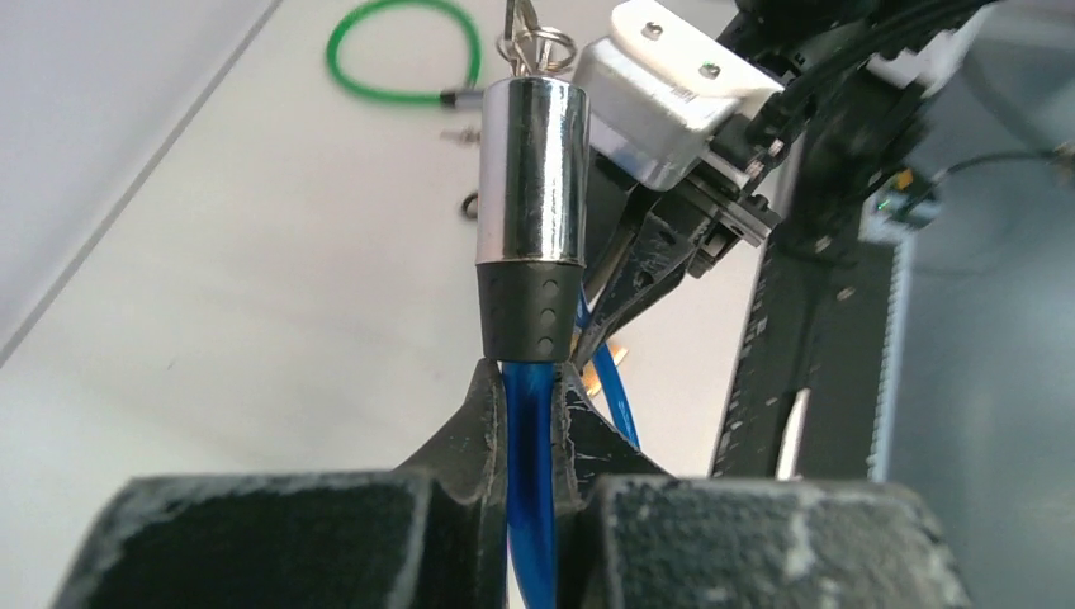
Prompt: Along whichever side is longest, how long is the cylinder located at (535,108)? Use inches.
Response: Maybe 1.4 inches.

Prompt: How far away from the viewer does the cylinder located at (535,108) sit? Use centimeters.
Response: 10.9 centimeters, roughly.

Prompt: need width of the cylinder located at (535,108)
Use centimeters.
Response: I'd put it at 2.2 centimeters.

